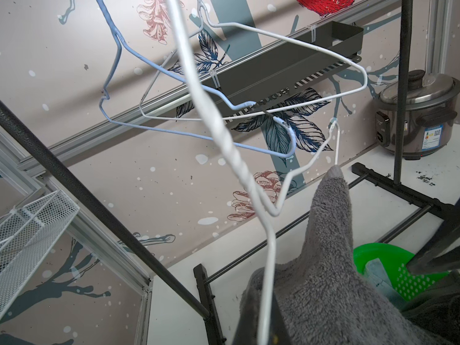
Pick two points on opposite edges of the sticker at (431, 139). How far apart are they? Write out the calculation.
Physical size ≈ 6.2 cm
Edge pixels: (430, 149), (434, 126)
Size in pixels = √((434 − 430)² + (149 − 126)²) = 23 px
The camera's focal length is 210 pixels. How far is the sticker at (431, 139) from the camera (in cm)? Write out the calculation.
Distance from the camera = focal length × physical size ÷ size in pixels = 210 × 6.2 ÷ 23 = 56.6 cm
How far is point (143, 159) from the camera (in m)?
0.560
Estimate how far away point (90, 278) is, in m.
0.527
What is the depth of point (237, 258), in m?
0.582
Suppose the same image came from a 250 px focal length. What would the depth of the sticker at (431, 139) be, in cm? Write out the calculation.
Distance from the camera = focal length × physical size ÷ size in pixels = 250 × 6.2 ÷ 23 = 67.4 cm
